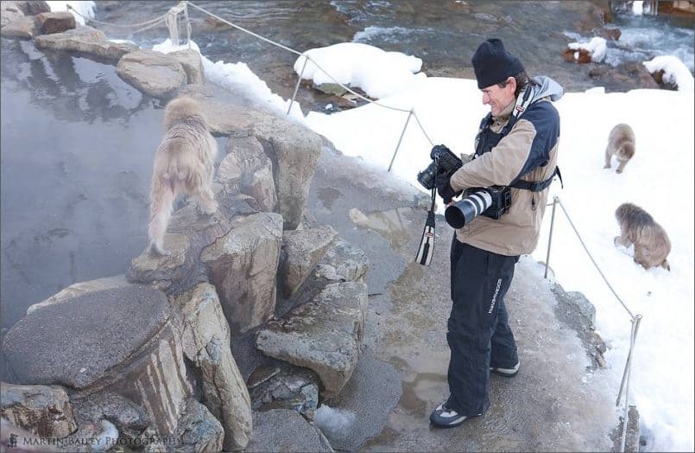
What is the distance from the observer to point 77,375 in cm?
268

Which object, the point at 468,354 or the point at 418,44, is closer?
the point at 468,354

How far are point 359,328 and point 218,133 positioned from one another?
89.4 inches

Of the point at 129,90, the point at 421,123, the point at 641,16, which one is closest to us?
the point at 129,90

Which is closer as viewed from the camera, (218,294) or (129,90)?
(218,294)

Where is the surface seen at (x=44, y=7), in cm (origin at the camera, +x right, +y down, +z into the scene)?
(-448, -324, 832)

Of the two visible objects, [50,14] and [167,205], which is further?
[50,14]

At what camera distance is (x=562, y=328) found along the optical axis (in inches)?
177

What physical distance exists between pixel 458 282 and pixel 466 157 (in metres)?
0.79

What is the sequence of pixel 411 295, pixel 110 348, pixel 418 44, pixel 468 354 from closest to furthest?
pixel 110 348 → pixel 468 354 → pixel 411 295 → pixel 418 44

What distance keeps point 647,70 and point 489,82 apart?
12123 millimetres

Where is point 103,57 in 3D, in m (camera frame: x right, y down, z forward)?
(-2.97, -2.05, 6.84)

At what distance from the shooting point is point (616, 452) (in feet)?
11.6

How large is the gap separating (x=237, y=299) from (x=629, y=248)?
18.3ft

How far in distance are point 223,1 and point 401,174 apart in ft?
32.0

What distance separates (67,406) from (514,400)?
2.75 meters

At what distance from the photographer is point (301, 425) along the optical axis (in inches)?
134

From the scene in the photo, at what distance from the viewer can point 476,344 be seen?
3.34m

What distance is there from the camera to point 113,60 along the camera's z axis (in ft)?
22.5

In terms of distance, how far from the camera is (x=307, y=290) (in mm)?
4281

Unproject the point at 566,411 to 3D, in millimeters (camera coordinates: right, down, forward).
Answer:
(1466, 1238, 3760)

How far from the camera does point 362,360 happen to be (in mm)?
4152

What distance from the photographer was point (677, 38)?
47.8 feet
